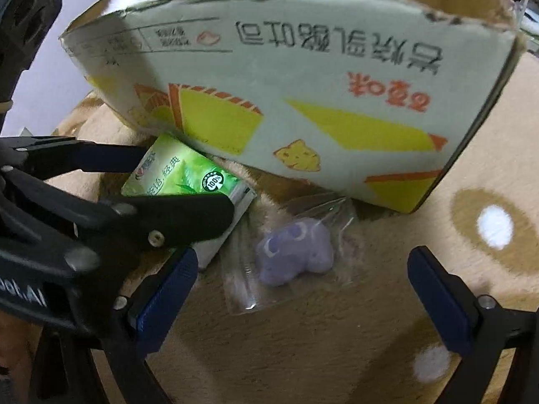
Measure how far the cardboard box at pixel [355, 89] and the green tissue pack at pixel [170, 170] are from each other.
A: 10.9 cm
B: 6.8 cm
=> A
What's the overall length of the purple plush at pixel [300, 247]?
A: 3.9 cm
B: 2.7 cm
=> A
